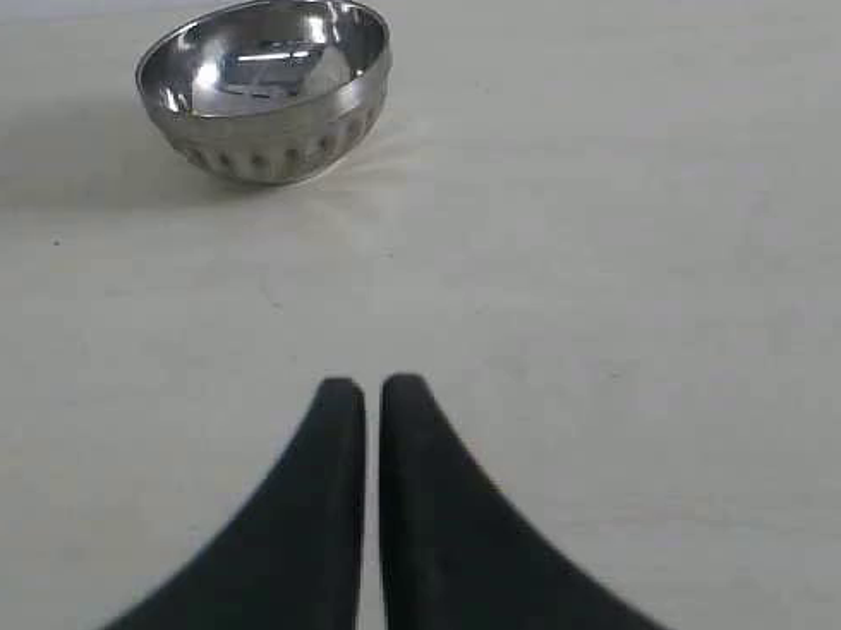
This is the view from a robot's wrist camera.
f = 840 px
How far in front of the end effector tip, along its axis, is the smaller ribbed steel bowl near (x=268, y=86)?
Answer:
The forward offset of the smaller ribbed steel bowl near (x=268, y=86) from the gripper's fingertips along the approach axis is 0.374 metres.
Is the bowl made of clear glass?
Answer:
No, the bowl is shiny metal.
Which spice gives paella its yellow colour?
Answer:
Saffron
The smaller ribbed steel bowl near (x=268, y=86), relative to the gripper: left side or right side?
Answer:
Compared with the jaws, the smaller ribbed steel bowl near (x=268, y=86) is off to the left.
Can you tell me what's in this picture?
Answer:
A shiny metal bowl sits tilted on a pale tabletop, with the two dark fingers of a gripper in the foreground.
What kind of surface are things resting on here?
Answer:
It's a pale, flat surface that looks like a light wood-grain tabletop.
